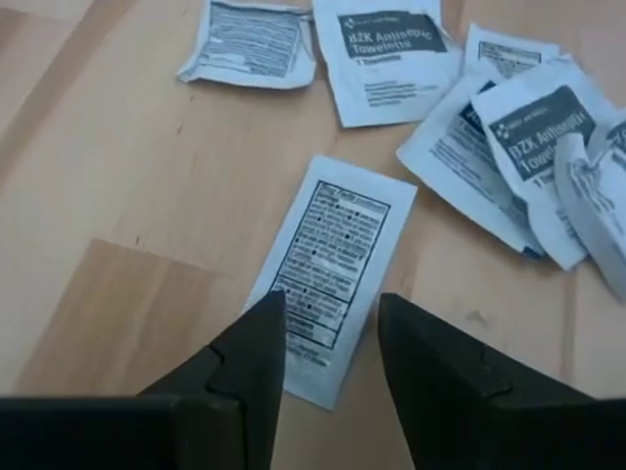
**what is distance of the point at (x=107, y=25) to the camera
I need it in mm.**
147

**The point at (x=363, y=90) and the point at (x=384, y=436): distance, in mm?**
101

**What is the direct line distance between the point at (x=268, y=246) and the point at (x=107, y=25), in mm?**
103

